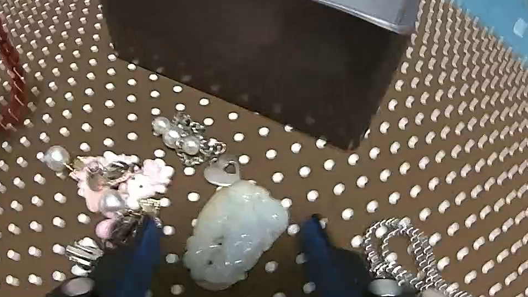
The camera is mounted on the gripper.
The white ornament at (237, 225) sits 12.0 centimeters from the camera.
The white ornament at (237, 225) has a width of 2.7 centimeters.
